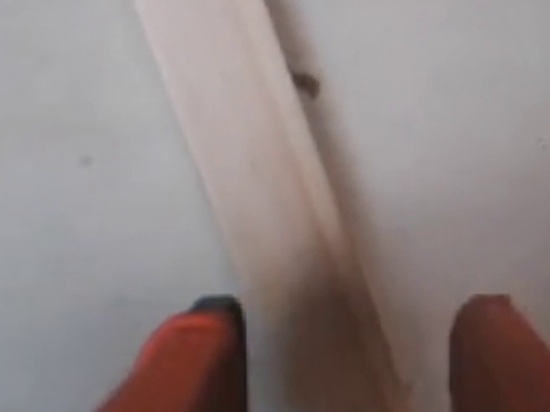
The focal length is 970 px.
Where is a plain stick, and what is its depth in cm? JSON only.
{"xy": [278, 231], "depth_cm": 15.0}
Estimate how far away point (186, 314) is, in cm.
10.8
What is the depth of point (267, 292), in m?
0.148
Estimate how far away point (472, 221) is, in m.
0.159
